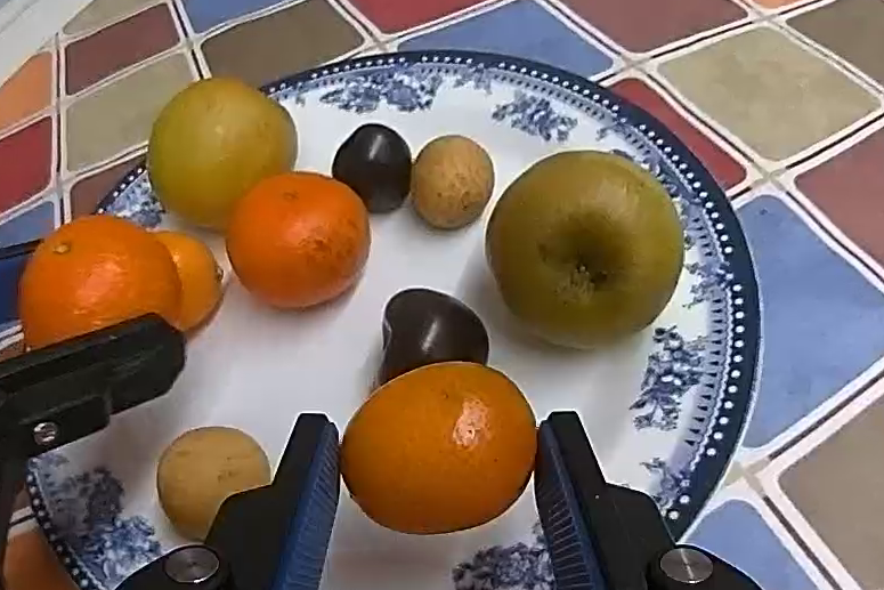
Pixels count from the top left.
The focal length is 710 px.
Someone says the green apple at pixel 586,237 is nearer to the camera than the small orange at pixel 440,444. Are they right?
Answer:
no
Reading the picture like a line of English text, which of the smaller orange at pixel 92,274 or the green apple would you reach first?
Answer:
the smaller orange
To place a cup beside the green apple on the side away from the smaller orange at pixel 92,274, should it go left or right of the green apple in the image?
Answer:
right
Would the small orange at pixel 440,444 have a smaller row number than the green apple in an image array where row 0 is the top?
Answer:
no
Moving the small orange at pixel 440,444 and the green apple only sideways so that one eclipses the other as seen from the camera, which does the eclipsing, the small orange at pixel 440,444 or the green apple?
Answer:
the small orange
